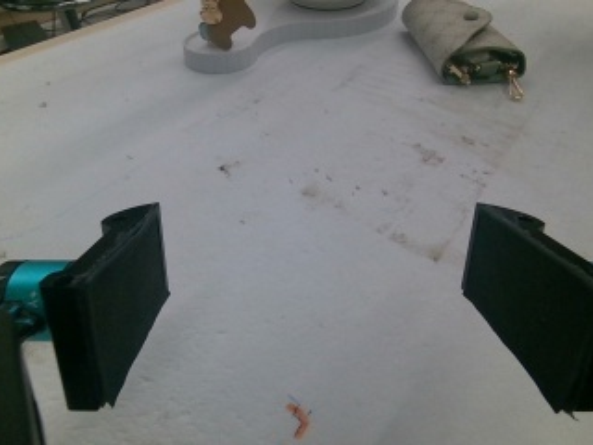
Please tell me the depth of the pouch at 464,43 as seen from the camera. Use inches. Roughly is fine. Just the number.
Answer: 11
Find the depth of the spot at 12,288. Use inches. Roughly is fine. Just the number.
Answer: 3
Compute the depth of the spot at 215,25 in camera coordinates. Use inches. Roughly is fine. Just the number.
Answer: 11
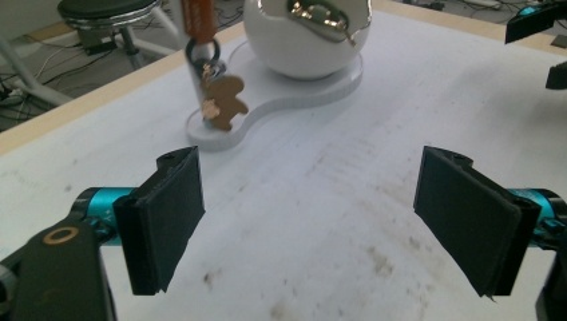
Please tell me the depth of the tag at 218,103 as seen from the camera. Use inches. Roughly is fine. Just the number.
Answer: 10
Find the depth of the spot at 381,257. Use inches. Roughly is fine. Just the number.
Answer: 8
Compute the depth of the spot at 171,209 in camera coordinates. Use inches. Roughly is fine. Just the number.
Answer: 3
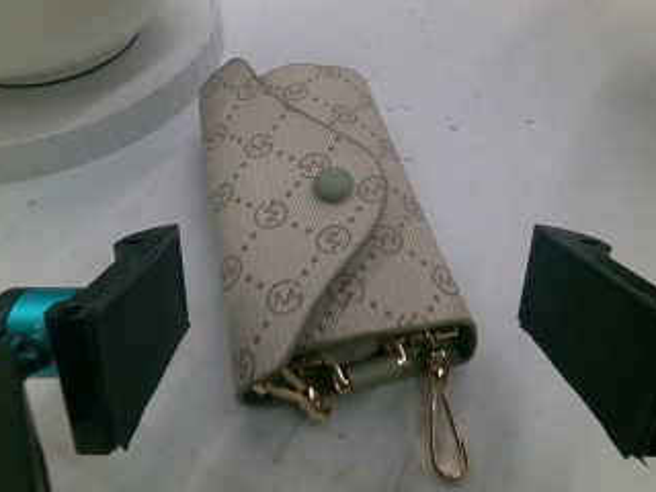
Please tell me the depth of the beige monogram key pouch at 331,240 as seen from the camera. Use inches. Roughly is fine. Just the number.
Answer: 4
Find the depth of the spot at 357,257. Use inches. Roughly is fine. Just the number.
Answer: 4
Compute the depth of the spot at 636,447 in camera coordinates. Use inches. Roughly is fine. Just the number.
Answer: 3
